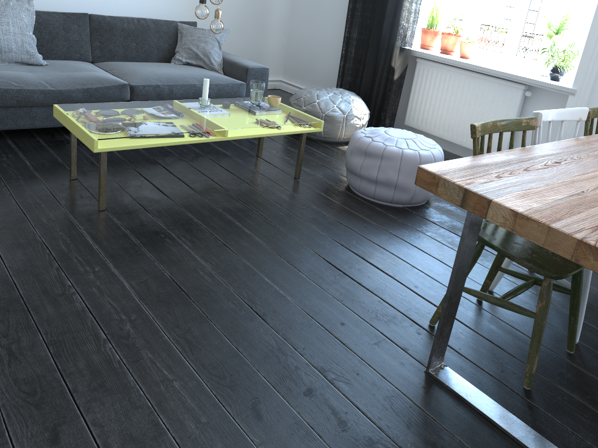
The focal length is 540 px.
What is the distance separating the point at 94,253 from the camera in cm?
230

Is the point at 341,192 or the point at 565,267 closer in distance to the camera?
the point at 565,267

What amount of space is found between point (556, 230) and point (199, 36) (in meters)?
3.69

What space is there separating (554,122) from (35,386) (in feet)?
11.7

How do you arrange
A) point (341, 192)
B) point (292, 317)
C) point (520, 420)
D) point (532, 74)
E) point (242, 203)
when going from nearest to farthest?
point (520, 420)
point (292, 317)
point (242, 203)
point (341, 192)
point (532, 74)

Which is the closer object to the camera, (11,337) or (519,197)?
(519,197)

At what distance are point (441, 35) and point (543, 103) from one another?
1.10m

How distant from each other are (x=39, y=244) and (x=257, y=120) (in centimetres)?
910

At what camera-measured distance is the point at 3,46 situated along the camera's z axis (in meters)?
3.41

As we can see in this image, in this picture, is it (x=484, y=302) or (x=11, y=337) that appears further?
(x=484, y=302)

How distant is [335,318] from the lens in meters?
2.13

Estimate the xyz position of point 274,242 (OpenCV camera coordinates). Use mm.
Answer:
(-119, 86, 2615)

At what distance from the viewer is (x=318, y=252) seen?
2.58 meters

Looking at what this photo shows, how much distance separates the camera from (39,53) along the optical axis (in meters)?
3.80

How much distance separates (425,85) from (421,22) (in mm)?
661

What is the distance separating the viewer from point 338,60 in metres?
5.13

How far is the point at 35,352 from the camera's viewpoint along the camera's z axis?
5.72 ft

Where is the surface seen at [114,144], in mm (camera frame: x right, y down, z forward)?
(-863, -370, 2493)

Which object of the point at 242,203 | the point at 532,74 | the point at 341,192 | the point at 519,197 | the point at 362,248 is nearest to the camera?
the point at 519,197

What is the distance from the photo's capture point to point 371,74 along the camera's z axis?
184 inches

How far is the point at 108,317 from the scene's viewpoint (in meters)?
1.94

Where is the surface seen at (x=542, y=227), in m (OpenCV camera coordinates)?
(0.62, 0.01, 1.39)

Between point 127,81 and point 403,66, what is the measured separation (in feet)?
7.29
